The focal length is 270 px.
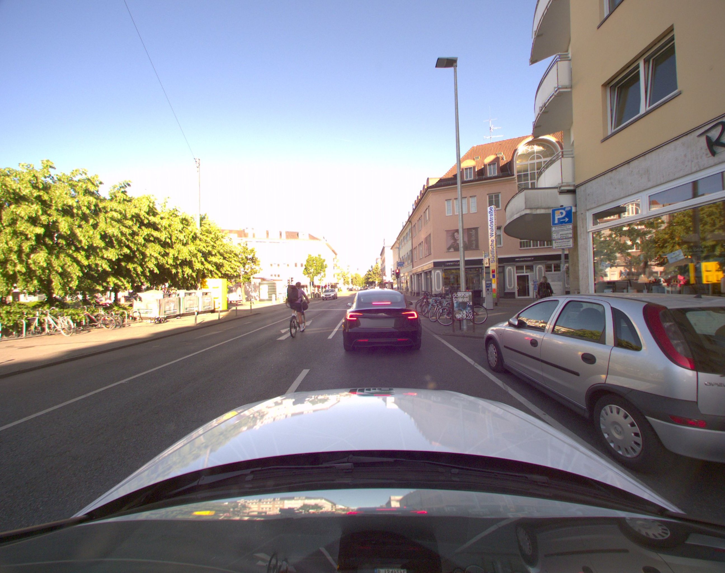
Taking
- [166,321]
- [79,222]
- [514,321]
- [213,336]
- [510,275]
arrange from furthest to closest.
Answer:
[510,275]
[166,321]
[79,222]
[213,336]
[514,321]

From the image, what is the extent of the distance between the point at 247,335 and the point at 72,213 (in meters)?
9.97

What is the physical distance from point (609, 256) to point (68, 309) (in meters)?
20.6

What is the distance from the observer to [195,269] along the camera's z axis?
1755cm

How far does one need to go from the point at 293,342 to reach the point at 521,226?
9696 millimetres

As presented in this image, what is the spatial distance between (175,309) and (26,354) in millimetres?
8139

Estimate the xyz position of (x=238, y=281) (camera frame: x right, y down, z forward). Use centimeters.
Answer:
(-1615, -48, 3395)

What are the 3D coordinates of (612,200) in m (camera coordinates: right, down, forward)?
(6.62, -2.26, 7.33)

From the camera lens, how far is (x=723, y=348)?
194 cm

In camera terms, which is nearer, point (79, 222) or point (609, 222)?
point (609, 222)

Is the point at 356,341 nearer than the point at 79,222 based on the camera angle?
Yes

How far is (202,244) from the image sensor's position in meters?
18.3

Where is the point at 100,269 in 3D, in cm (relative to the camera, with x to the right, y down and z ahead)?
(-1185, -66, 1202)

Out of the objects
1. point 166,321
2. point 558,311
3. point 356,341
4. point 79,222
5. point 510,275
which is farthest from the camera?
point 510,275

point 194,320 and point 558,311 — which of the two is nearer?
point 558,311

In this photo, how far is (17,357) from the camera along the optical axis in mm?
7175

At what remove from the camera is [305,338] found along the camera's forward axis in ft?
27.4

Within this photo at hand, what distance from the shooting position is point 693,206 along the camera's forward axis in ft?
18.4

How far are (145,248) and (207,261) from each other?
5594 millimetres

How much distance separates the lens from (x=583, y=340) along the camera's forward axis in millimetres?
2741

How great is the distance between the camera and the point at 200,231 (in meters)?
19.4

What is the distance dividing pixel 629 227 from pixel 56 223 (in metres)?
20.5

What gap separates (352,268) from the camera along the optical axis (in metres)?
64.6
